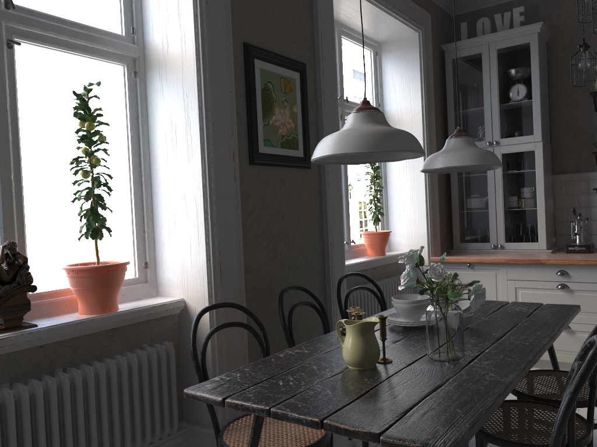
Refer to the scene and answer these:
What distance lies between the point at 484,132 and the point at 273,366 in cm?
339

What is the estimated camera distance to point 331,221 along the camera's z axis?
316cm

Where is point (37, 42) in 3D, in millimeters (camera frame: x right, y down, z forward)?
(-1180, -757, 2152)

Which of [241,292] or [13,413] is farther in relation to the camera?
[241,292]

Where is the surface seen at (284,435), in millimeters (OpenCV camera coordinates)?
(-137, 809, 1965)

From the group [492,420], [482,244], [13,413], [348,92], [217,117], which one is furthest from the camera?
[348,92]

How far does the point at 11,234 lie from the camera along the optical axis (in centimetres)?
202

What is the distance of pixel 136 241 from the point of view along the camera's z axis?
252cm

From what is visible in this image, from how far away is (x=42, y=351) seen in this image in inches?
77.1

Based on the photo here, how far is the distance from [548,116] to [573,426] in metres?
3.42

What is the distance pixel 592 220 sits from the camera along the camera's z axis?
14.5ft

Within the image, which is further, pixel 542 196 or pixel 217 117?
pixel 542 196

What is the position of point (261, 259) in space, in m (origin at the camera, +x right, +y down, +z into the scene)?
(-0.31, 0.19, 2.67)

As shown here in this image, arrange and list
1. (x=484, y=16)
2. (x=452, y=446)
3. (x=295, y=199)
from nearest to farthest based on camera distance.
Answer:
(x=452, y=446) → (x=295, y=199) → (x=484, y=16)

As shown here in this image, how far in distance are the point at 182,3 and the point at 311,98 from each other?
95 centimetres

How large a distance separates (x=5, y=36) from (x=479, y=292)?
2061mm

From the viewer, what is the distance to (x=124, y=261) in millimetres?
2264

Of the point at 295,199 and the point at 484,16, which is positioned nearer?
the point at 295,199

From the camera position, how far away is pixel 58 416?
189 centimetres

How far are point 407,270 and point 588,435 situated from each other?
0.86 meters

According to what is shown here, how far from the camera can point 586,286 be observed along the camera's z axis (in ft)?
12.2

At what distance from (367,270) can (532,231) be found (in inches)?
59.0

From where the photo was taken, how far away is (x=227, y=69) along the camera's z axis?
8.07ft
